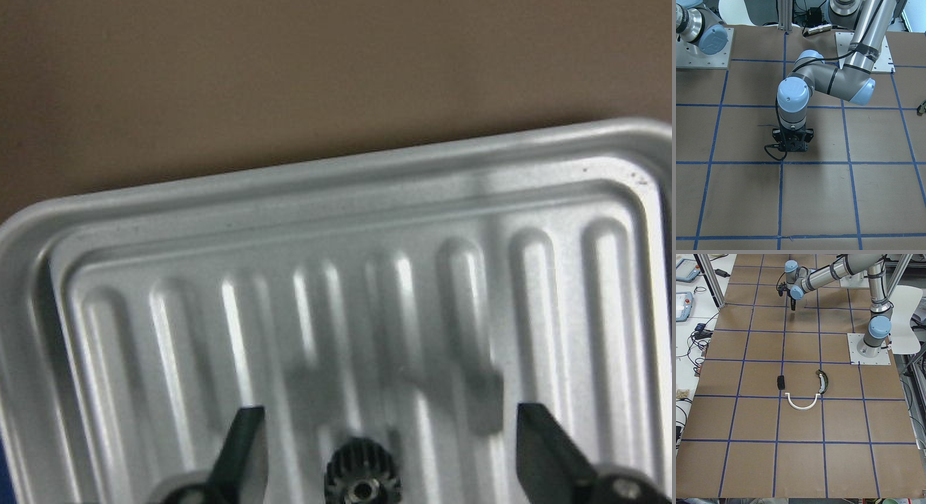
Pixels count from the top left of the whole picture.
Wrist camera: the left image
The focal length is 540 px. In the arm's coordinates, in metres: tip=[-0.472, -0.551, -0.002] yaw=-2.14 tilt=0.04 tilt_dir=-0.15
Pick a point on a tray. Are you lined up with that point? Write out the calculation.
Tray: pixel (348, 218)
Going straight down, the gripper lands at: (390, 431)
Gap right in the picture: about -0.012 m
Gap up in the picture: about 0.063 m
Picture right, in the arm's axes = (cos(yaw), sin(yaw)) = (cos(-2.14), sin(-2.14)) = (-0.539, -0.842)
Picture up, in the arm's axes = (-sin(yaw), cos(yaw)) = (0.842, -0.539)
Move = gap right * picture right + gap up * picture up = -0.012 * (-0.539, -0.842) + 0.063 * (0.842, -0.539) = (0.060, -0.024) m
Target = tip + move = (-0.472, -0.551) + (0.060, -0.024) = (-0.412, -0.575) m
Distance to move = sqrt(0.060^2 + (-0.024)^2) = 0.065 m
Lined up (within 0.02 m)? 0.065 >= 0.02, so no
